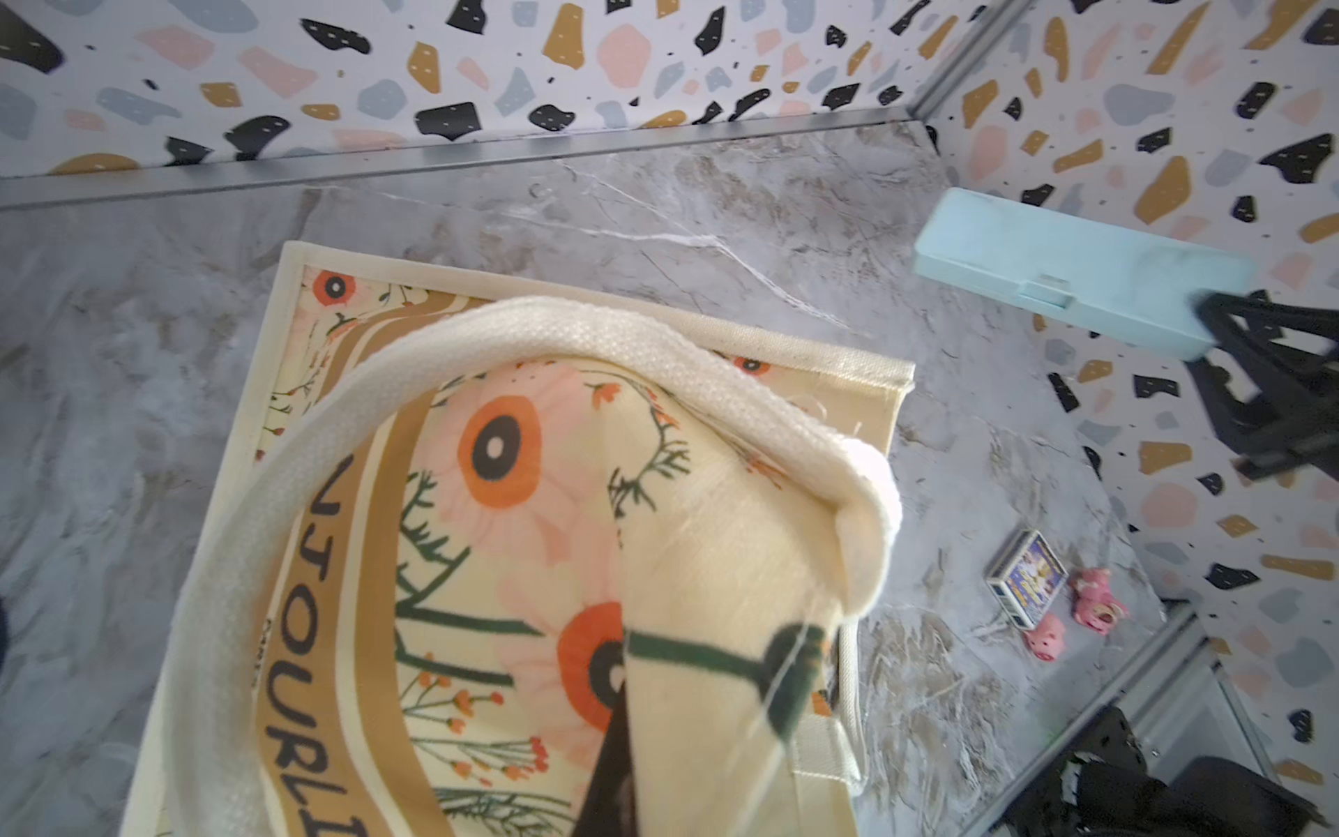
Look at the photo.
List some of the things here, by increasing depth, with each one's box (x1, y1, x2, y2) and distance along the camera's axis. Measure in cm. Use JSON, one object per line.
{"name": "pink toy figurine", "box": [1024, 613, 1066, 662], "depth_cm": 50.2}
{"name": "small white box", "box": [986, 529, 1068, 631], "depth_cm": 51.7}
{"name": "pink toy figurine", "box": [1073, 569, 1128, 635], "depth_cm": 53.2}

